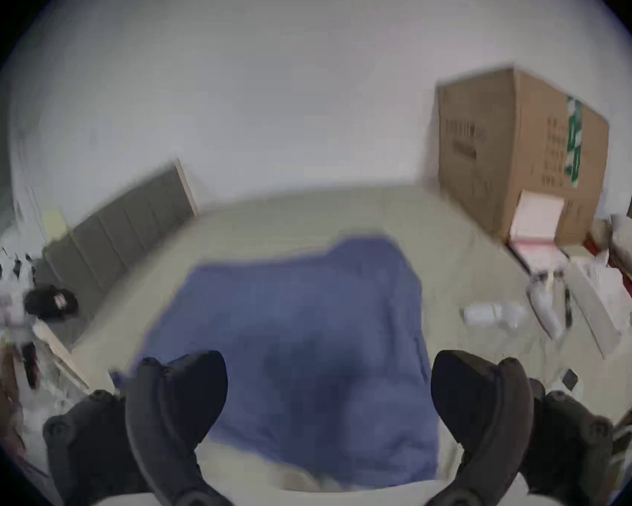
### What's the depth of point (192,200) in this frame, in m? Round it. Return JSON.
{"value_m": 1.25}

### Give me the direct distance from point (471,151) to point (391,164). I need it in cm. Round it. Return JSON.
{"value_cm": 47}

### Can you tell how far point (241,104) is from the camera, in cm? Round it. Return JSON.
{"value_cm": 89}

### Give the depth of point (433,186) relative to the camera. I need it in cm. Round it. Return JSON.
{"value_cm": 92}

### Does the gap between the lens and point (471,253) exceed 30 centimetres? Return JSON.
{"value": true}

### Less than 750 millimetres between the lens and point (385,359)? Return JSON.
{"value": true}

